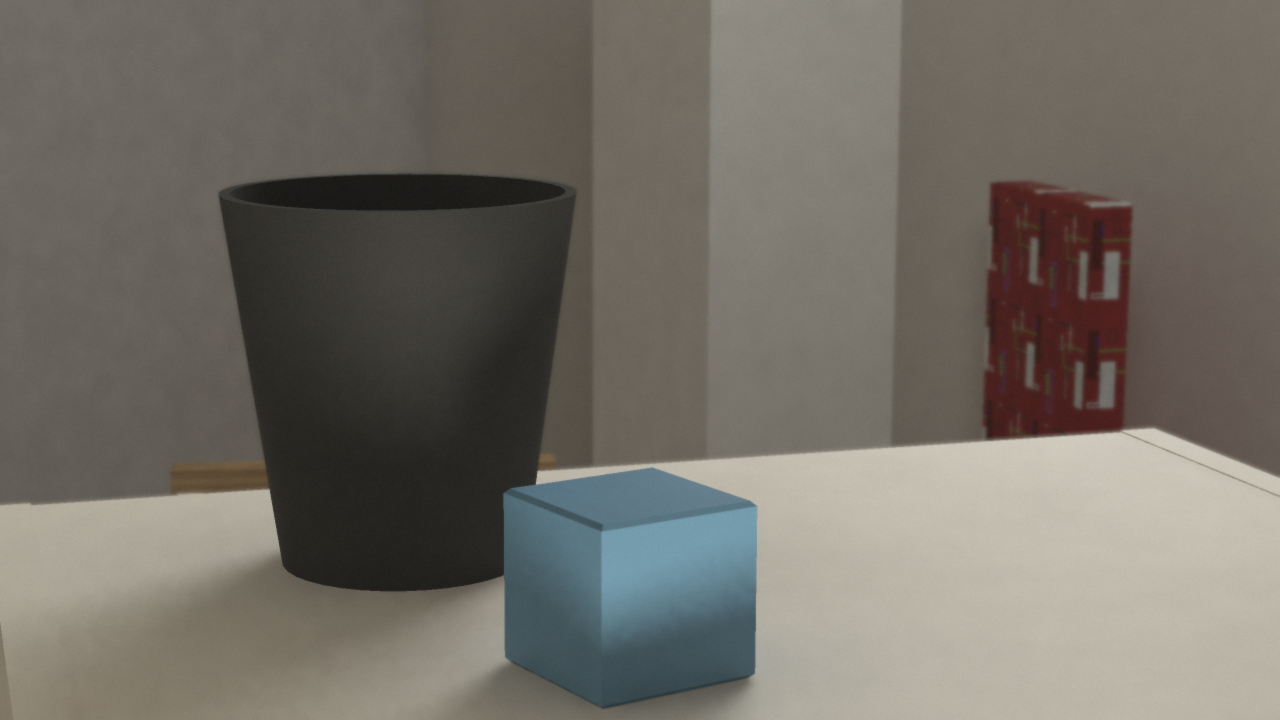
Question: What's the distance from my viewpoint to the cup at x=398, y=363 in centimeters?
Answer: 55.7

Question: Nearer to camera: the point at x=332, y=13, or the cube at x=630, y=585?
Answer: cube at x=630, y=585

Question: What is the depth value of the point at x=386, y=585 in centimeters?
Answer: 57.5

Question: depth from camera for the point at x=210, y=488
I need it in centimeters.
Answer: 249.5

